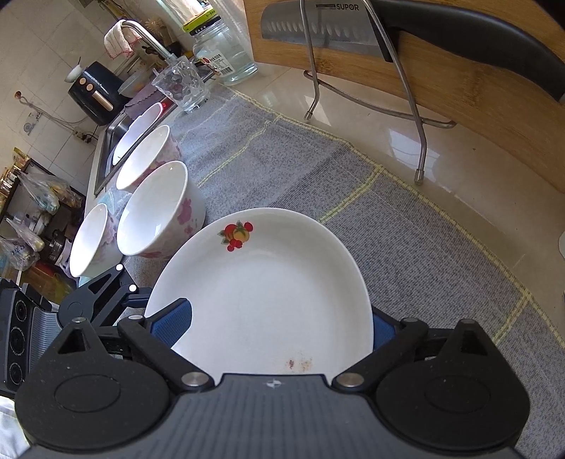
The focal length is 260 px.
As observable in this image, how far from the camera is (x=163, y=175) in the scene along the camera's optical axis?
269 millimetres

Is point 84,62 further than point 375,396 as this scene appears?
Yes

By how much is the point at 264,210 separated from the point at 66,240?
2.261 metres

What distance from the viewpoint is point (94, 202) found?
525 millimetres

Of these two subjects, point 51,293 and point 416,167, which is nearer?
point 416,167

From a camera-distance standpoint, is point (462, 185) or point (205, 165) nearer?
point (462, 185)

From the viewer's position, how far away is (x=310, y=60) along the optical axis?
0.634 feet

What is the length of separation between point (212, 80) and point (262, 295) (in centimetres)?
49.5

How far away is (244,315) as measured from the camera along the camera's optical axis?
162 mm

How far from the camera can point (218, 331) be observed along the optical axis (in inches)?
6.36

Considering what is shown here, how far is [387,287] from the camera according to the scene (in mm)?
155

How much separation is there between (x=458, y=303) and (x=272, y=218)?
130 mm

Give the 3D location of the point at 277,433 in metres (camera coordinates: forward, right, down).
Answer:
(0.040, 0.001, 0.037)

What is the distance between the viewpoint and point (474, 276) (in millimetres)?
127

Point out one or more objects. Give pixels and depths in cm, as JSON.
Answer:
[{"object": "grey woven mat", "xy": [406, 247], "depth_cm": 15.8}]

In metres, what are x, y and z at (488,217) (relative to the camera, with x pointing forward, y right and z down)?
(0.135, 0.148, -0.016)

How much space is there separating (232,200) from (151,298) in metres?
0.128

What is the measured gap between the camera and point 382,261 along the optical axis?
0.534 feet
